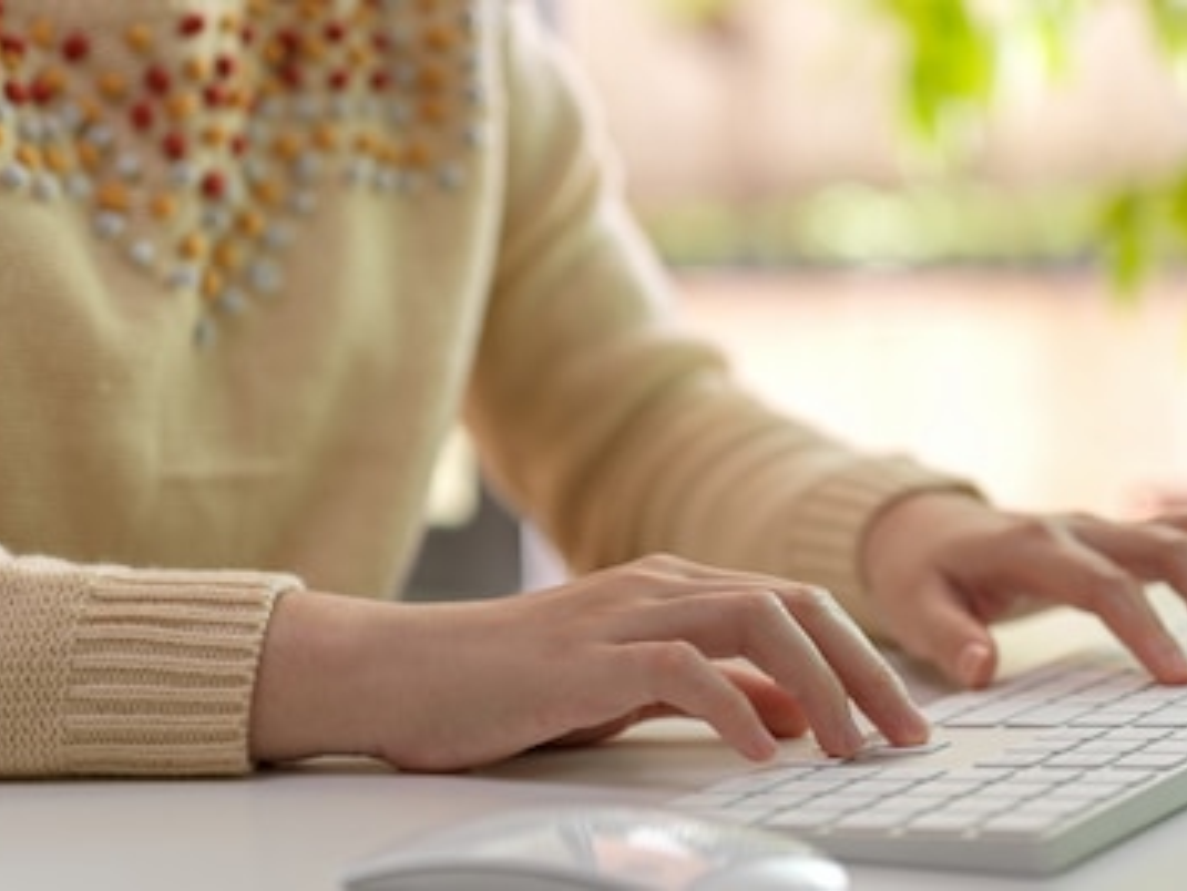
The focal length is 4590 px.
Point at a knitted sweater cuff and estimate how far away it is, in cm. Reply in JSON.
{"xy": [167, 673], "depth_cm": 146.8}
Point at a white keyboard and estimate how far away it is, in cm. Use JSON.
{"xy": [1108, 739], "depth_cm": 144.4}
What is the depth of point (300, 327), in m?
1.86
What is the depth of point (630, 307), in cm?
205.6
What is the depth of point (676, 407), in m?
2.03
